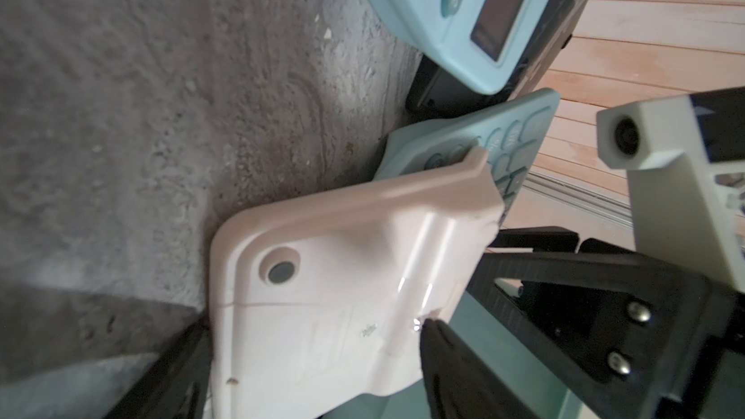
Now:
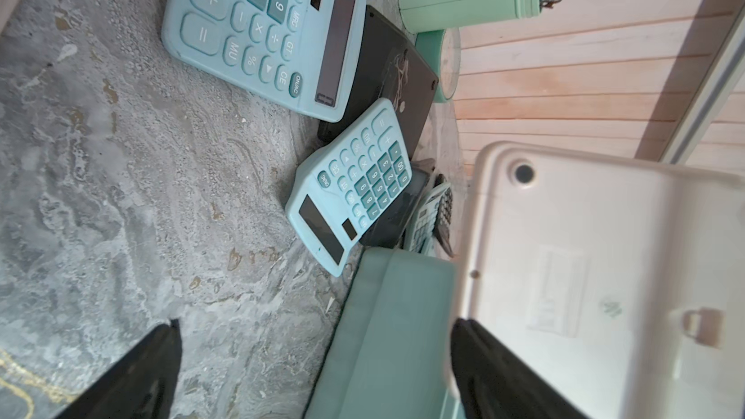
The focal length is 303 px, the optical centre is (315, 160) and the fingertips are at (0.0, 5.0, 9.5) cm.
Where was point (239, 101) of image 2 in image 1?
out of view
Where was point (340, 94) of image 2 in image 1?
[512, 41]
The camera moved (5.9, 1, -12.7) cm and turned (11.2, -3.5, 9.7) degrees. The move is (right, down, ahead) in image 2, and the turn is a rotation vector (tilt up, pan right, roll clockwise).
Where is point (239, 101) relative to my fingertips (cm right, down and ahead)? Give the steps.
In image 1: out of view, so can't triangulate
Estimated depth ≈ 22.2 cm
Right of the camera ≈ -5.6 cm
Down from the camera ≈ -4.0 cm
From the fingertips = (right, down, depth) - fingertips = (-5.6, -4.0, 22.2) - (0.0, 5.0, 9.5) = (-5.6, -9.0, 12.7) cm
Between the fingers? no
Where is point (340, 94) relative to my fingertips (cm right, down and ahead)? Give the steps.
In image 1: (512, 41)
Lens distortion: small
Corrected for the turn = (512, 41) rotated by (-11.2, 3.5, -9.7) degrees = (507, 70)
Shift in x = 507 - 340 = 167 px
Pixels from centre = 507 - 315 = 192 px
Depth = (focal length × move right - pixels from centre × move ahead) / shift = (303 × 5.9 - 192 × (-12.7)) / 167 = (1787.7 - (-2438.4)) / 167 = 4226.1 / 167 = 25.3 cm
Right of the camera ≈ 2.1 cm
Down from the camera ≈ -5.2 cm
From the fingertips = (right, down, depth) - fingertips = (2.1, -5.2, 25.3) - (0.0, 5.0, 9.5) = (2.1, -10.2, 15.8) cm
Between the fingers? no
